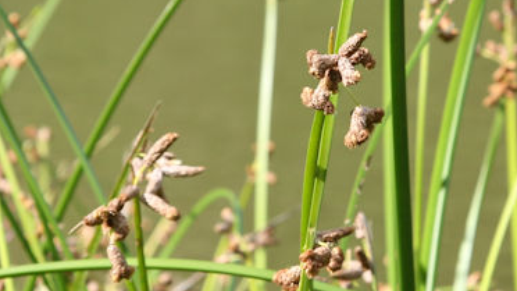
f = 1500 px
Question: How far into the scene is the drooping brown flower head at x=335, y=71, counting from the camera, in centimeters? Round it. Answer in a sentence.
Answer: The range from the camera to the drooping brown flower head at x=335, y=71 is 32 cm.

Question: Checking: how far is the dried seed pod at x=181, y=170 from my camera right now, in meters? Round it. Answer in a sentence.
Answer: The dried seed pod at x=181, y=170 has a depth from the camera of 0.35 m.

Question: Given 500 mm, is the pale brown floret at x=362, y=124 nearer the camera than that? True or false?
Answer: true

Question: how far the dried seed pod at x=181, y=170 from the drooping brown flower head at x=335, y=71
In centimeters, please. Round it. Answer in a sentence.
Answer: The Euclidean distance from the dried seed pod at x=181, y=170 to the drooping brown flower head at x=335, y=71 measures 5 cm.

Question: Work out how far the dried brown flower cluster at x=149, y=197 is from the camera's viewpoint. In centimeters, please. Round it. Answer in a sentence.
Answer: The camera sees the dried brown flower cluster at x=149, y=197 at a depth of 35 cm.

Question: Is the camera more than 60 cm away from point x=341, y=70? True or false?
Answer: false

